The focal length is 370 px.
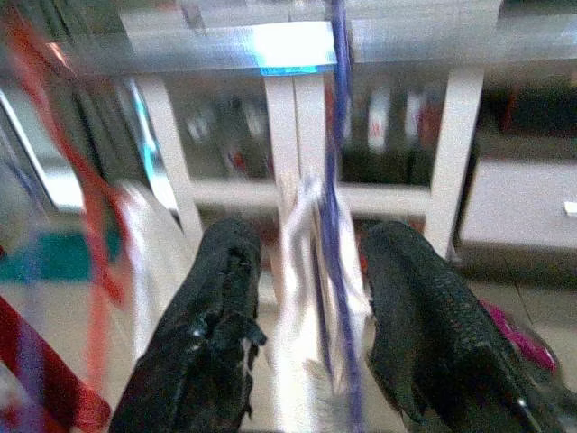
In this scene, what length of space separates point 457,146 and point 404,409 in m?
0.732

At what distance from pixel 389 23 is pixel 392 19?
0.018 m

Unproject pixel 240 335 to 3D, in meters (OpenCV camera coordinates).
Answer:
(-0.009, 0.022, 0.067)

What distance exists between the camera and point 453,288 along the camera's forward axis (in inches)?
2.63

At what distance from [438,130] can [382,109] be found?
0.124 meters

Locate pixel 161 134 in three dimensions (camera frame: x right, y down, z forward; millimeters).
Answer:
(-305, -189, 873)

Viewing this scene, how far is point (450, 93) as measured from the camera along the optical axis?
2.198 ft

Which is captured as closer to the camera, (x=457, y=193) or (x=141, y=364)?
(x=141, y=364)

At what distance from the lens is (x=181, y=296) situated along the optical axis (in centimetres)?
7.0

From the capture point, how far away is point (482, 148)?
752 mm

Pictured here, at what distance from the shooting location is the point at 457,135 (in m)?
0.706

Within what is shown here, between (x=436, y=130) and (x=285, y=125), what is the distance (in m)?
0.303

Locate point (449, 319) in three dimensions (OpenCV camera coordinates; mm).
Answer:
(27, 18, 62)

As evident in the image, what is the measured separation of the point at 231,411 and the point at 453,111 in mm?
730

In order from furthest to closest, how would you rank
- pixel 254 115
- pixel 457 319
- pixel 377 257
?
pixel 254 115, pixel 377 257, pixel 457 319

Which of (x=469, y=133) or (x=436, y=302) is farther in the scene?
(x=469, y=133)

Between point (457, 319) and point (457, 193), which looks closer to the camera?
point (457, 319)

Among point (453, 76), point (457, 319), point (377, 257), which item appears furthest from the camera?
point (453, 76)

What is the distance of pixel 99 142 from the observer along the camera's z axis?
118.3 centimetres

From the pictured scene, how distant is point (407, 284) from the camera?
0.242 feet

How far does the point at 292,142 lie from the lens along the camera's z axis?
78.5 centimetres

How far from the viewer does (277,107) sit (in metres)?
0.759
